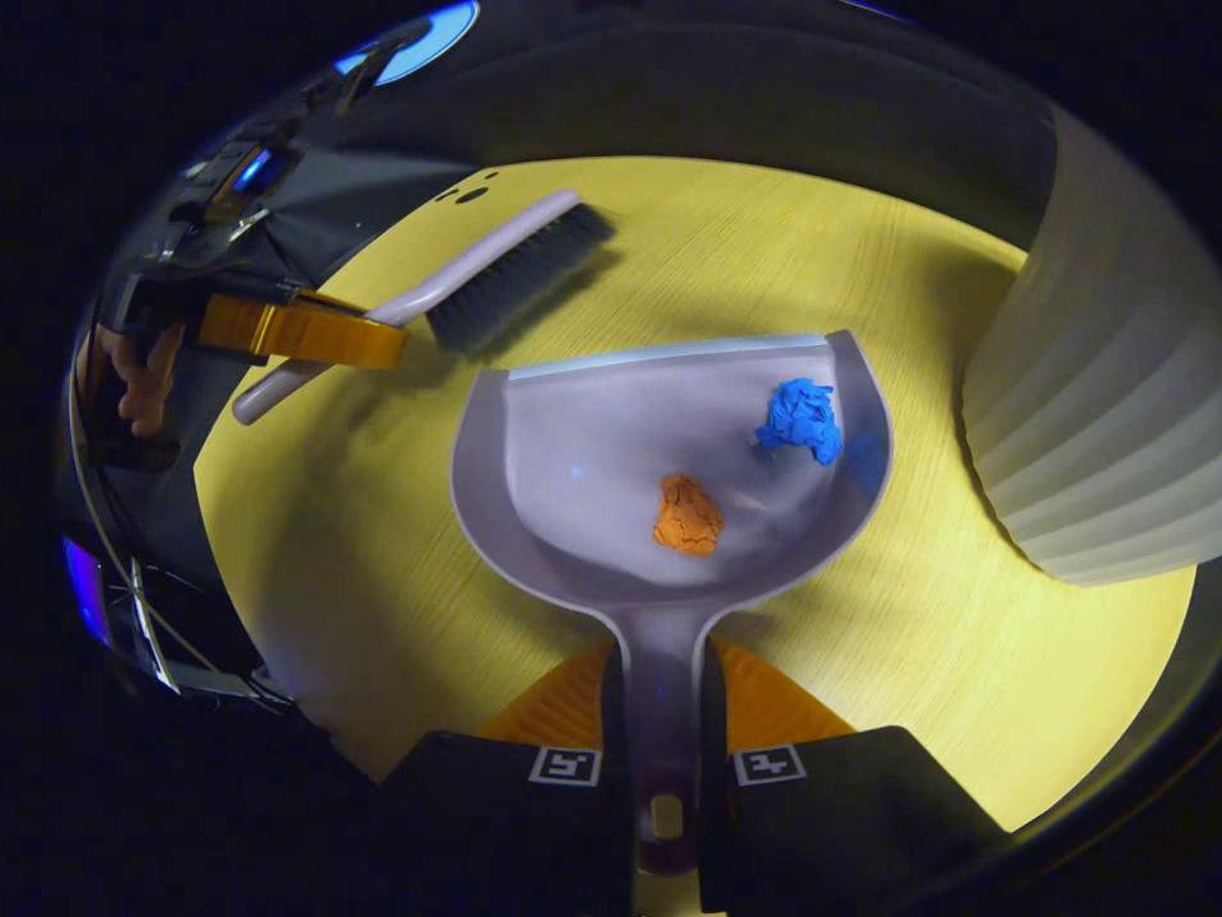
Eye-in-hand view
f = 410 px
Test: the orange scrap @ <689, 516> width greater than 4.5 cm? no
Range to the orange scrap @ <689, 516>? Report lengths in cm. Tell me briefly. The orange scrap @ <689, 516> appears at a camera distance of 17.1 cm.
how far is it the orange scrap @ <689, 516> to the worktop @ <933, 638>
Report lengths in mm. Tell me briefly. The distance from the orange scrap @ <689, 516> to the worktop @ <933, 638> is 132 mm.
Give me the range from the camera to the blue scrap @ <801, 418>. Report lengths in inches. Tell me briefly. From the lens, the blue scrap @ <801, 418> is about 6.7 in away.
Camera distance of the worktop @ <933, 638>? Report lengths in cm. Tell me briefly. The worktop @ <933, 638> appears at a camera distance of 13.7 cm.
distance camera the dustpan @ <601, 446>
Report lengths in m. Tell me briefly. The camera is separated from the dustpan @ <601, 446> by 0.187 m.
